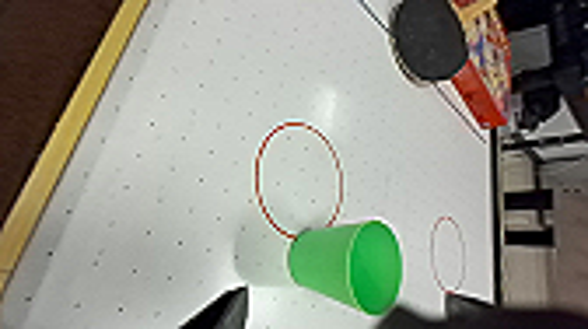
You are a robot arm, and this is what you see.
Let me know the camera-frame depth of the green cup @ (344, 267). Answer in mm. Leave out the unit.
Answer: 242
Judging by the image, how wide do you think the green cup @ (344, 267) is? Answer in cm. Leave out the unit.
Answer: 5.9
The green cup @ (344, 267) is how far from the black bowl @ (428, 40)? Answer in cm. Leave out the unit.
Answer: 42.0
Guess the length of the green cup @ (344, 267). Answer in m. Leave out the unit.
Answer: 0.102
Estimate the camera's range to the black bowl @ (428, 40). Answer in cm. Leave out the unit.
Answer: 50.4
